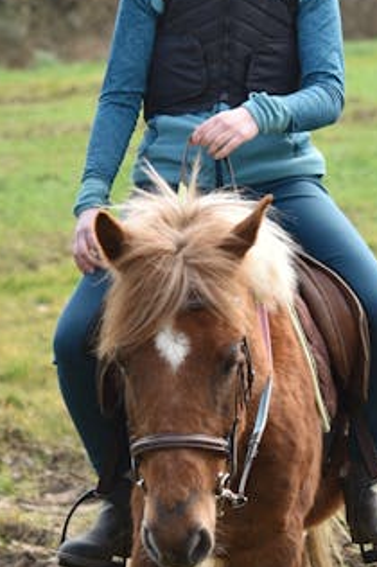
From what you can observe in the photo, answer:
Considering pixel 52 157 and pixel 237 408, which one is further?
pixel 52 157

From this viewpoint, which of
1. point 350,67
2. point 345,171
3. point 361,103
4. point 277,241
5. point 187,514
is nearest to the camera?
point 187,514

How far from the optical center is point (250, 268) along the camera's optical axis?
8329 millimetres

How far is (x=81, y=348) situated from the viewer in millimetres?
9615

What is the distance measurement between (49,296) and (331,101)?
14949 mm

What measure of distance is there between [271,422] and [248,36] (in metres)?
1.69

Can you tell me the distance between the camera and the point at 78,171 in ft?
121

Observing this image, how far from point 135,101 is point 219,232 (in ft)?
6.89

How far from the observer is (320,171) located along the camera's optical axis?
10607 mm

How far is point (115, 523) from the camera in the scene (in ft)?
32.5

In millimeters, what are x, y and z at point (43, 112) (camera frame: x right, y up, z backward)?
(-2134, 2532, -47347)

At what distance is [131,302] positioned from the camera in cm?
790

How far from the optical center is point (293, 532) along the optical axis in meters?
8.94

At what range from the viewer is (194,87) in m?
10.1

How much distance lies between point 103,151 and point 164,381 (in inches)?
95.8

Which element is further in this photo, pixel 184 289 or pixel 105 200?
pixel 105 200

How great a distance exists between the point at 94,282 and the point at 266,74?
36.7 inches

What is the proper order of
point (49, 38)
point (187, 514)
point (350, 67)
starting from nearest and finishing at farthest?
point (187, 514) < point (350, 67) < point (49, 38)

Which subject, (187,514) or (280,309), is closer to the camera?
(187,514)

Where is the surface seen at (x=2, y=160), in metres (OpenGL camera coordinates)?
(-2.23, 1.47, -38.46)

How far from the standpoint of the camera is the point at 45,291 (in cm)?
2494

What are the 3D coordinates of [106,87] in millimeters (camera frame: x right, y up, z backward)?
(-261, 627, -10231)

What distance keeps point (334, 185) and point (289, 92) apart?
22941 millimetres
